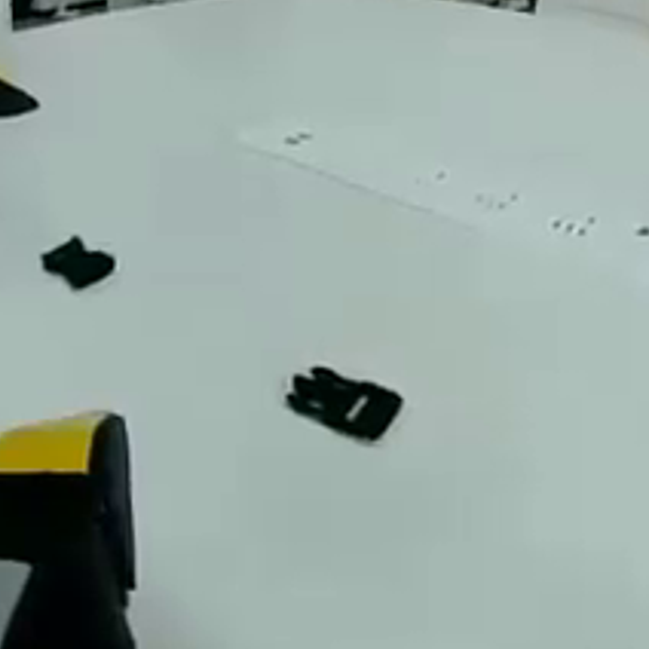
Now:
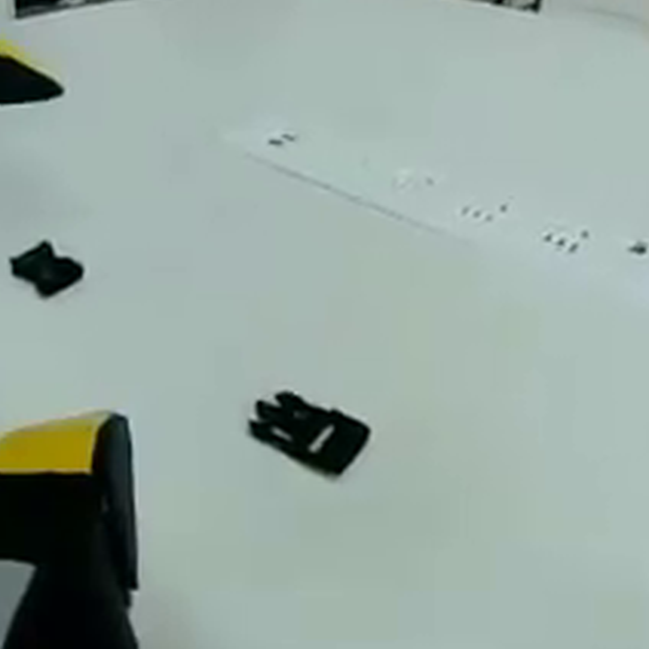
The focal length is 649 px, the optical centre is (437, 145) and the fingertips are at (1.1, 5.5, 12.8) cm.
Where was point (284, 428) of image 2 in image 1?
[321, 400]
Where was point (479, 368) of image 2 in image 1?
[498, 345]
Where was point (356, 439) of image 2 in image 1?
[387, 412]
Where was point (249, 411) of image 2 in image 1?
[286, 386]
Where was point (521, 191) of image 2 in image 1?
[529, 182]
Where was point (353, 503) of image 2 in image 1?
[357, 497]
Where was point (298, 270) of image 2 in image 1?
[320, 259]
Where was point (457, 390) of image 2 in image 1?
[479, 364]
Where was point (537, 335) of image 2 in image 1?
[551, 313]
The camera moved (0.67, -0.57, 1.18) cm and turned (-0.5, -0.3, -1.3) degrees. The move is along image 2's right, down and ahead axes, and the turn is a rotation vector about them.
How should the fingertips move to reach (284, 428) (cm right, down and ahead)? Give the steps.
Match in image 1: (321, 400)
Lens distortion: too large to triangulate
Depth ≈ 16.6 cm
Right of the camera ≈ -4.3 cm
Down from the camera ≈ 8.0 cm
From the fingertips = (right, down, depth) − fingertips = (-4.3, 8.0, 16.6) − (1.1, 5.5, 12.8) = (-5.4, 2.5, 3.8) cm
Between the fingers? no
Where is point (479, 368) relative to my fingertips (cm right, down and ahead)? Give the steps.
Match in image 1: (498, 345)
Lens distortion: too large to triangulate
Depth ≈ 20.3 cm
Right of the camera ≈ 1.3 cm
Down from the camera ≈ 7.3 cm
From the fingertips = (right, down, depth) − fingertips = (1.3, 7.3, 20.3) − (1.1, 5.5, 12.8) = (0.2, 1.8, 7.5) cm
Between the fingers? no
